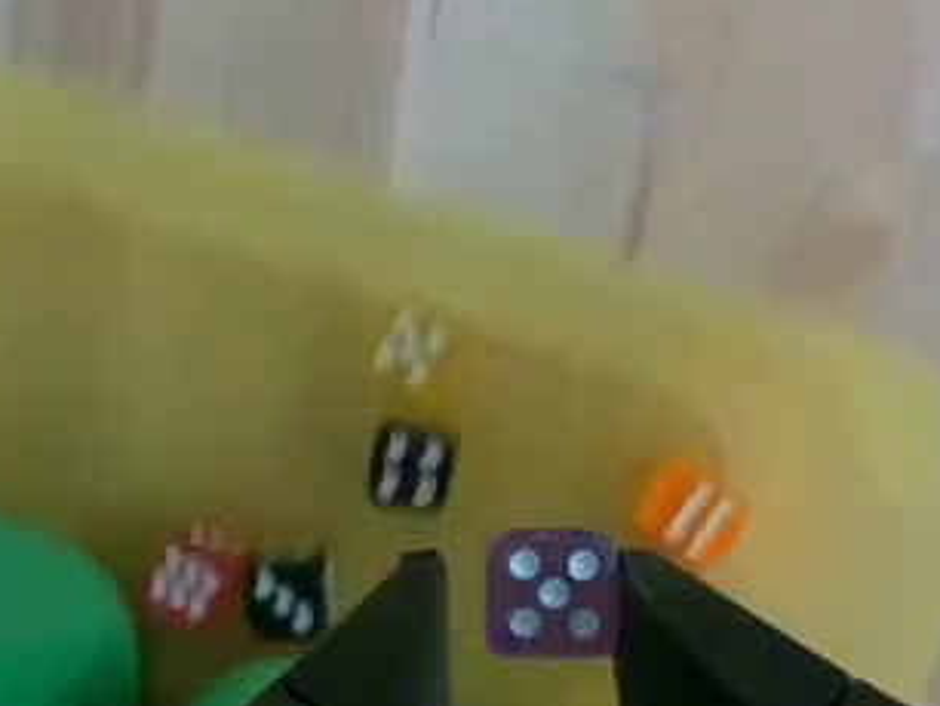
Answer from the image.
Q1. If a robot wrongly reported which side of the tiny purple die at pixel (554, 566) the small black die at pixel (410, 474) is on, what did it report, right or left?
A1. right

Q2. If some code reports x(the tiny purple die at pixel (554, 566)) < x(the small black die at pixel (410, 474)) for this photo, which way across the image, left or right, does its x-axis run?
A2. left

